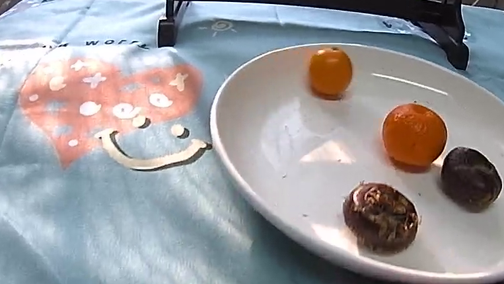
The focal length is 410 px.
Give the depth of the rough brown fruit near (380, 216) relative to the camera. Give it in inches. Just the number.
8.3
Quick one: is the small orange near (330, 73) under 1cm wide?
no
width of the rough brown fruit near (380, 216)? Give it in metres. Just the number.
0.043
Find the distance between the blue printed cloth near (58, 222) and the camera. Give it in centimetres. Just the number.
20.7
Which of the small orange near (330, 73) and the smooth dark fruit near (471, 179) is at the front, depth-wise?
smooth dark fruit
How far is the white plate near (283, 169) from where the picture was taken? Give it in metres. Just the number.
0.262
